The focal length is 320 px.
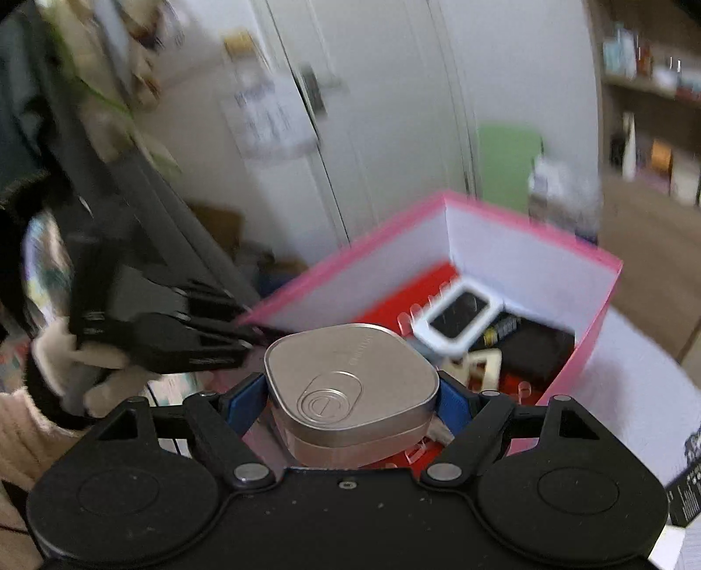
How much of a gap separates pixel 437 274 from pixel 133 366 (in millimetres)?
313

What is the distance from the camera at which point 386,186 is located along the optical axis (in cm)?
137.2

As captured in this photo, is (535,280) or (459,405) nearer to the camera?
(459,405)

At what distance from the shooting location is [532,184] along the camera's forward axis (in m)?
1.032

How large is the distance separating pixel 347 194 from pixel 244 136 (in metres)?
0.489

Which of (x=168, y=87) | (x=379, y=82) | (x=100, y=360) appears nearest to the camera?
(x=100, y=360)

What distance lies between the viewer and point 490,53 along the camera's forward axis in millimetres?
1016

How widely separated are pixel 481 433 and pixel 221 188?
1.205 m

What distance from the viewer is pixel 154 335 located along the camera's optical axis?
17.4cm

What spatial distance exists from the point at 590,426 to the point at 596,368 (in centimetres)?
25.9

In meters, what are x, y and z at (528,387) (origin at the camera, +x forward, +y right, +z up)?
(0.240, 0.152, -0.069)

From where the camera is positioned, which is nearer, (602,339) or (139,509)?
(139,509)

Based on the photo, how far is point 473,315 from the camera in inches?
12.55

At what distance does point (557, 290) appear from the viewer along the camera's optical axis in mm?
259

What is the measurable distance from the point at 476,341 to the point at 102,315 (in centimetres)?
30.5

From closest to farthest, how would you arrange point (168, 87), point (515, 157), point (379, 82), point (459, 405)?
point (459, 405) → point (168, 87) → point (379, 82) → point (515, 157)

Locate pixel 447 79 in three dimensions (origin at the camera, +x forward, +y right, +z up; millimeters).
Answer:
(1225, 469, 1066)

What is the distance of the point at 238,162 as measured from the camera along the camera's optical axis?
1.052 m

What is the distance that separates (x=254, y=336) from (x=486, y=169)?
159.5 cm

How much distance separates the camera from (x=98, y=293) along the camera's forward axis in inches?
6.23

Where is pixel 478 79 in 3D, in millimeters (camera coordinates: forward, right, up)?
(1176, 609, 1058)

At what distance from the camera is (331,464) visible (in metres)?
0.107

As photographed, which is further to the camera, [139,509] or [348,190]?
[348,190]
